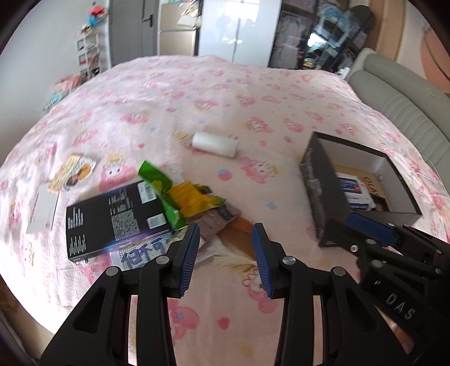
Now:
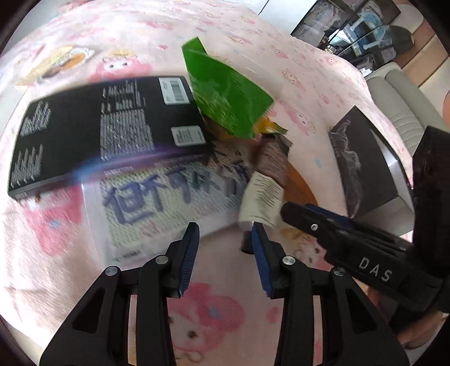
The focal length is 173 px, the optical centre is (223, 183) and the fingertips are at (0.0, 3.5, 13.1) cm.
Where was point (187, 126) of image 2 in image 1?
[155, 215]
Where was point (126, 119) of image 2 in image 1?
[124, 217]
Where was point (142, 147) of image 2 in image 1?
[134, 232]
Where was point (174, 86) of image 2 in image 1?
[147, 188]
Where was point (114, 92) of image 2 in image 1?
[114, 200]
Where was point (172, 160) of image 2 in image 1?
[151, 235]
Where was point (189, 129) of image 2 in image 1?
[157, 217]
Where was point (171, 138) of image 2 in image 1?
[147, 225]
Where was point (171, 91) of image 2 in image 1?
[145, 193]
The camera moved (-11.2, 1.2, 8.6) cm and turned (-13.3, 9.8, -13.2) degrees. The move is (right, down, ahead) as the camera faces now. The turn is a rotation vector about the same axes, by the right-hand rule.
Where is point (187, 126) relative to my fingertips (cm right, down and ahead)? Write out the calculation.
In image 1: (155, 215)
Lens distortion: too large to triangulate
Depth by eye ≈ 13.3 cm
Right of the camera ≈ -2.9 cm
Down from the camera ≈ -4.6 cm
From the fingertips = (right, down, depth) − fingertips = (-2.9, -4.6, 13.3) − (0.0, 3.5, 13.1) = (-2.9, -8.1, 0.2) cm
Would closing now pinch that exact spot? no
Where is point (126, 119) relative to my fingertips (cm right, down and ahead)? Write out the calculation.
In image 1: (124, 217)
Lens distortion: too large to triangulate
Depth by eye ≈ 11.3 cm
Right of the camera ≈ -7.6 cm
Down from the camera ≈ -5.0 cm
From the fingertips = (right, down, depth) − fingertips = (-7.6, -5.0, 11.3) − (0.0, 3.5, 13.1) = (-7.6, -8.5, -1.8) cm
Would closing now pinch that exact spot? no
